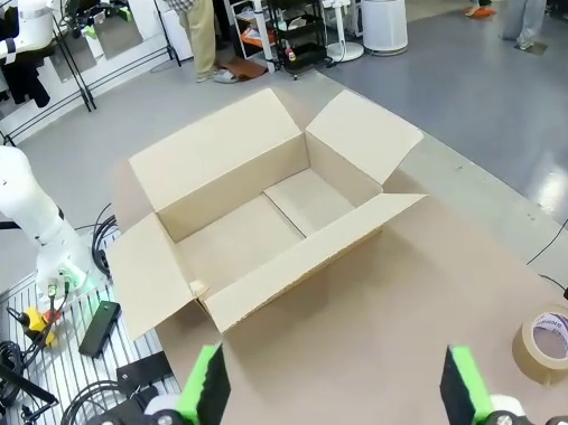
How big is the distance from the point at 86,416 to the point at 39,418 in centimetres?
15.2

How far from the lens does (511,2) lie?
9.533 feet

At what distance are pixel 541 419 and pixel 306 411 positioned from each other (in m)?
0.344

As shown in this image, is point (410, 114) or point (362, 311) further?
point (410, 114)

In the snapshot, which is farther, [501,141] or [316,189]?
[501,141]

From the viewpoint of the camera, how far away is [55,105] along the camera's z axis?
11.965ft

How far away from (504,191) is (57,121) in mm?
4137

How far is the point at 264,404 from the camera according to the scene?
1.784 ft

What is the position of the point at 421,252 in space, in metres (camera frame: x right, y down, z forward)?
(0.243, 0.069, 0.678)

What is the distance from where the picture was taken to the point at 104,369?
0.796 metres

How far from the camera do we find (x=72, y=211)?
2.492m

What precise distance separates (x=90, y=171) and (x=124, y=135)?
17.64 inches

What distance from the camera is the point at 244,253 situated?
760 mm

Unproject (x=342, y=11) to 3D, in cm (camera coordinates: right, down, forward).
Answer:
(46.1, -170.2, 306.8)

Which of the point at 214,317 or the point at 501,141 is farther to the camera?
the point at 501,141

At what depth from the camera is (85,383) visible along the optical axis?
0.778 m

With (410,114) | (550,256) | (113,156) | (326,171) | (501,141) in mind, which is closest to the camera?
(326,171)

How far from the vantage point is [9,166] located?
748 mm

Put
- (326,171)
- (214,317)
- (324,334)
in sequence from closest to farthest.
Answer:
(214,317)
(324,334)
(326,171)

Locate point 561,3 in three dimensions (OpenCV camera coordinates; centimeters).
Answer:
(328.9, -264.0, 355.5)

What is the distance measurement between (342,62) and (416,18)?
4.330 ft

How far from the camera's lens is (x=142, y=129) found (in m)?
3.075

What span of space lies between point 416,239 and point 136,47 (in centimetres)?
403.1
